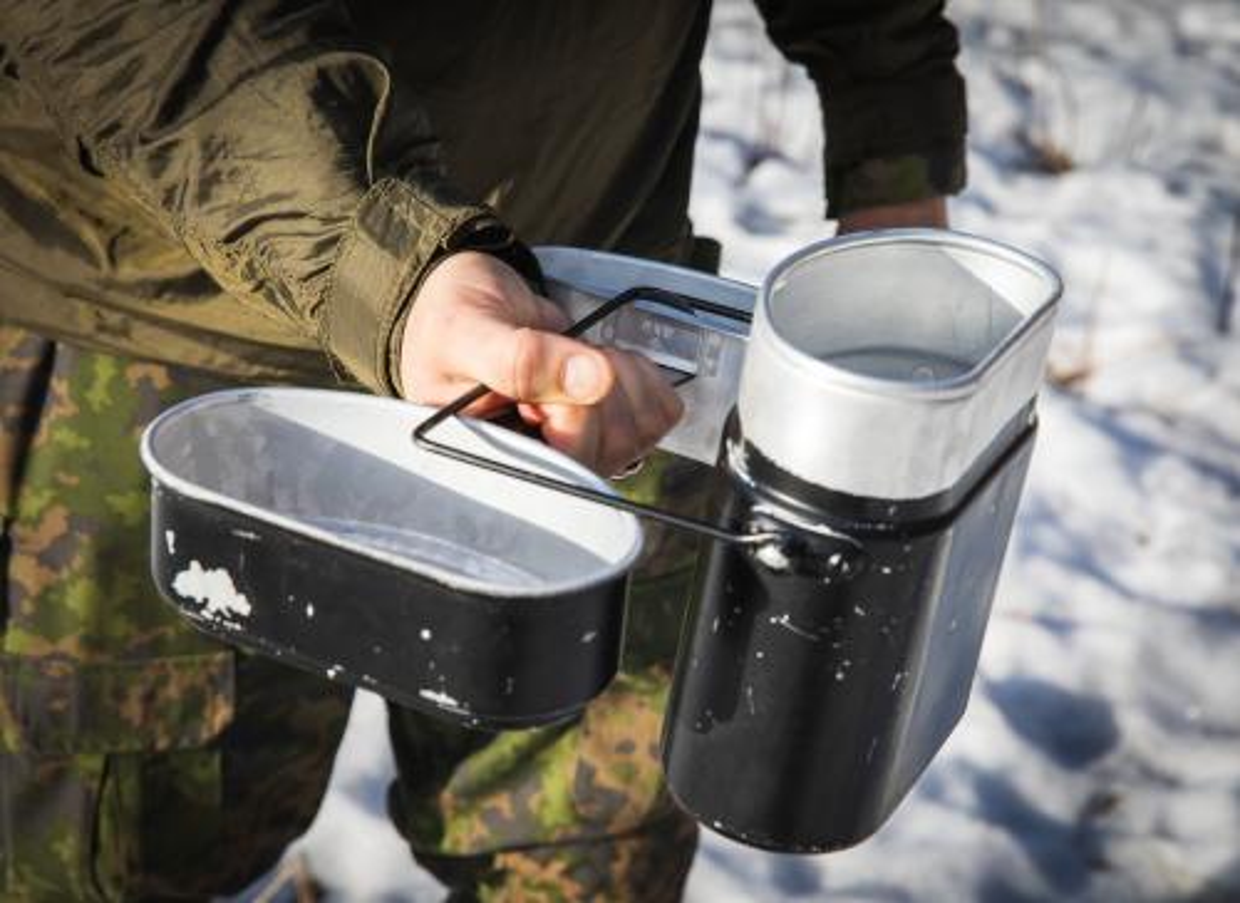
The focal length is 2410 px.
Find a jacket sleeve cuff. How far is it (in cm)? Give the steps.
Position in the image: (400, 269)
Edges: (333, 358), (455, 192)
Size in pixels = √((455 - 333)² + (358 - 192)²) = 206 px
Actual size ≈ 7.2 cm
Depth = focal length · actual size / size in pixels = 2410 · 7.2 / 206 = 84.2 cm
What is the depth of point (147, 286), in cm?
100.3
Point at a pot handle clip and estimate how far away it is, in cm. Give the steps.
Position in the image: (586, 489)
Edges: (417, 425), (782, 534)
Size in pixels = √((782 - 417)² + (534 - 425)²) = 381 px
Actual size ≈ 12.3 cm
Depth = focal length · actual size / size in pixels = 2410 · 12.3 / 381 = 77.8 cm
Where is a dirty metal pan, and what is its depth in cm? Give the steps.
Position in the image: (390, 554)
Edges: (142, 455), (618, 633)
Size in pixels = √((618 - 142)² + (633 - 455)²) = 508 px
Actual size ≈ 16.6 cm
Depth = focal length · actual size / size in pixels = 2410 · 16.6 / 508 = 78.8 cm
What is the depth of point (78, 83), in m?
0.875
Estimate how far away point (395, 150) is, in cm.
86.8
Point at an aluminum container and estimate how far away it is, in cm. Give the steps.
Position in the image: (859, 534)
Edges: (765, 847), (943, 231)
Size in pixels = √((943 - 765)² + (847 - 231)²) = 641 px
Actual size ≈ 20.9 cm
Depth = focal length · actual size / size in pixels = 2410 · 20.9 / 641 = 78.6 cm
